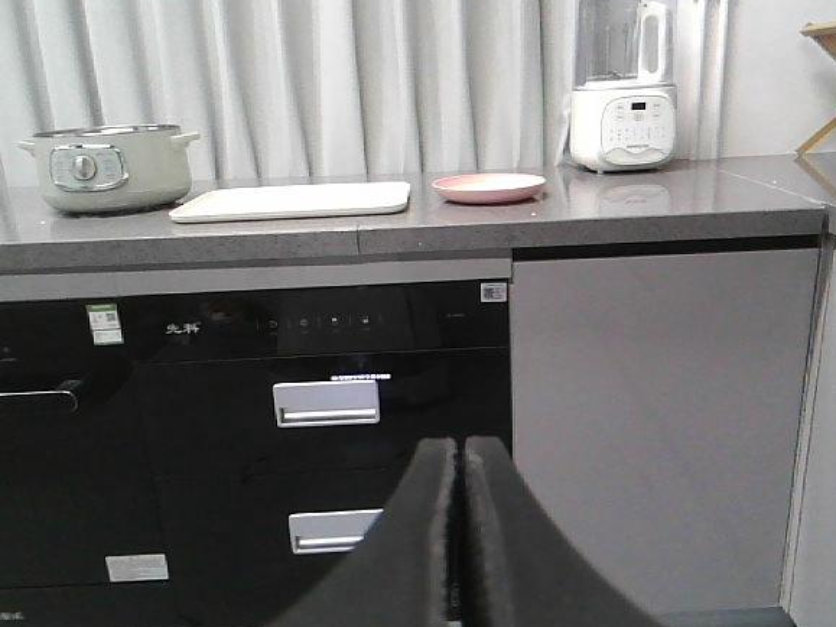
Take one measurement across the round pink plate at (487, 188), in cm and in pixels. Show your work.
Actual size ≈ 17.5 cm
Opposite edges: (435, 188), (540, 188)
Size in pixels = 540 - 435 = 105 px
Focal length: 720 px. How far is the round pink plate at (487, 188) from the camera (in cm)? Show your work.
Distance from the camera = focal length * actual size / size in pixels = 720 * 17.5 / 105 = 120.0 cm
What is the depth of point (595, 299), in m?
1.083
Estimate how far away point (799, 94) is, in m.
1.566
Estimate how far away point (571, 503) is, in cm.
120.3
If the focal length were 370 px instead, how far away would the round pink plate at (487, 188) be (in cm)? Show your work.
Distance from the camera = focal length * actual size / size in pixels = 370 * 17.5 / 105 = 61.7 cm
